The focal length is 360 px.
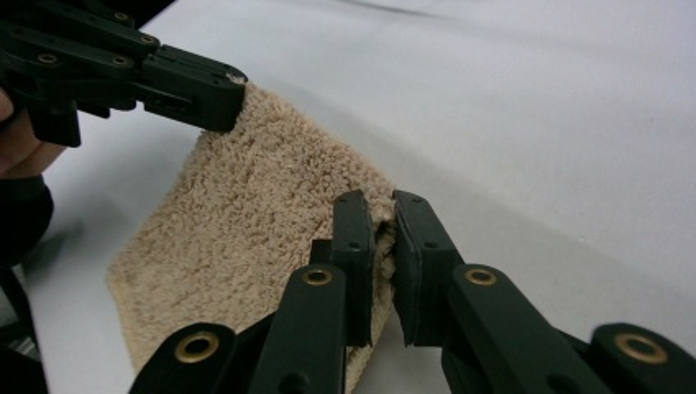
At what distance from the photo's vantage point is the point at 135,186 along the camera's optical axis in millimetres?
239

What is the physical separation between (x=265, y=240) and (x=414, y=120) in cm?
9.7

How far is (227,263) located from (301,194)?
0.152 feet

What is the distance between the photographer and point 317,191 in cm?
13.2

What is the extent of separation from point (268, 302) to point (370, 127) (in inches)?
4.29

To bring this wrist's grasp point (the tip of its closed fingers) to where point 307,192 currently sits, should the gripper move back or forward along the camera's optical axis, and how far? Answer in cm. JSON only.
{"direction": "forward", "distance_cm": 2.3}

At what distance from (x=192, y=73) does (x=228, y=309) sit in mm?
98

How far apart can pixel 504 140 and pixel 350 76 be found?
0.348ft

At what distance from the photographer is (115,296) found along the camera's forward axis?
0.581ft

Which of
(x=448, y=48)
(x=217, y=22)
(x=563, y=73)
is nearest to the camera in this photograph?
(x=563, y=73)

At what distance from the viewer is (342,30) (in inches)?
10.02

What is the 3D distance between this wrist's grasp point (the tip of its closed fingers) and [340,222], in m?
0.03

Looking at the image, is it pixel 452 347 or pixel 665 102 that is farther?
pixel 665 102

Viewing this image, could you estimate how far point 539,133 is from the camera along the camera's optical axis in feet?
0.51

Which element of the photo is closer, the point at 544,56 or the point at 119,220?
the point at 544,56

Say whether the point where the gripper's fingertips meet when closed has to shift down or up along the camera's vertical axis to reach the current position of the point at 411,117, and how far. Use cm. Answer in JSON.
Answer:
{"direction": "up", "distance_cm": 4.8}

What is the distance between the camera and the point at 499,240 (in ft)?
0.44

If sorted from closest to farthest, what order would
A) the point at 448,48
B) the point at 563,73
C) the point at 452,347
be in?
the point at 452,347 → the point at 563,73 → the point at 448,48

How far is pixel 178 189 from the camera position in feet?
0.61

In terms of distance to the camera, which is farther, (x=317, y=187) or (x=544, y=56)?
(x=544, y=56)

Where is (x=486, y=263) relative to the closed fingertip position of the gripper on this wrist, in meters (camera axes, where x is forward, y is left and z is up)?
(0.020, -0.043, -0.018)

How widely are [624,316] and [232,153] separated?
0.16m

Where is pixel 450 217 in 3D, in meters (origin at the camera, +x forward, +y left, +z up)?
(0.148, -0.043, -0.009)

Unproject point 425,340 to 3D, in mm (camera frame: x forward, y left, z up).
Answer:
(77, -17, -31)

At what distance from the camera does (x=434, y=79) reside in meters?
0.20

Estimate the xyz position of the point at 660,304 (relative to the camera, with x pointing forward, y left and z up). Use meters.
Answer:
(0.108, -0.096, -0.033)

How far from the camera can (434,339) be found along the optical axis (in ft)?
0.25
